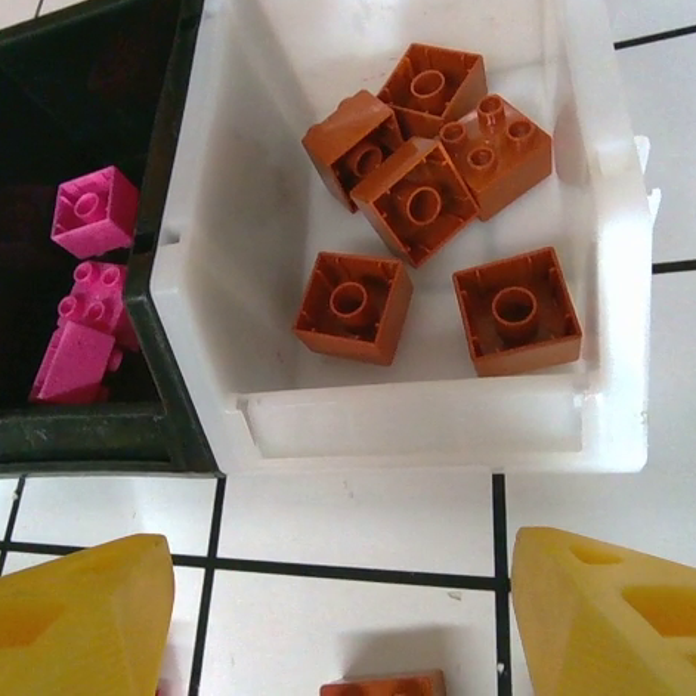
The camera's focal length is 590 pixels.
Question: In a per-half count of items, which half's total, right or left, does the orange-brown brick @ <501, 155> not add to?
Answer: left

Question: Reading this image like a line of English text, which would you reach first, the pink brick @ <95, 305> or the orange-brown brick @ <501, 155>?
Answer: the pink brick

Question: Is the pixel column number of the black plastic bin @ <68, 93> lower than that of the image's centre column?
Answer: yes

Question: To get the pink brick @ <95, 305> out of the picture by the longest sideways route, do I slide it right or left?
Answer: right

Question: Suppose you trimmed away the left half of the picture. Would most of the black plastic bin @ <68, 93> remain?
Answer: no

